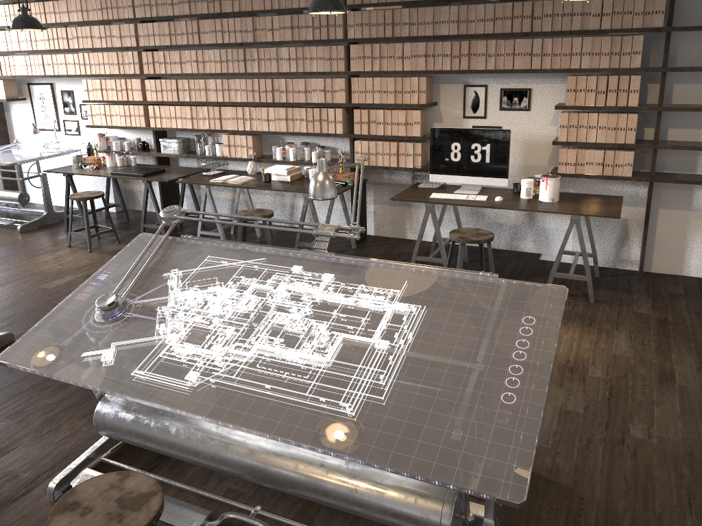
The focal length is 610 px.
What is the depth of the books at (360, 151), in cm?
555.8
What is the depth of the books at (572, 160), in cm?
480.9
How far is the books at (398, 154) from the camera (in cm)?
541.4
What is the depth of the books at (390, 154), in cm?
544.9
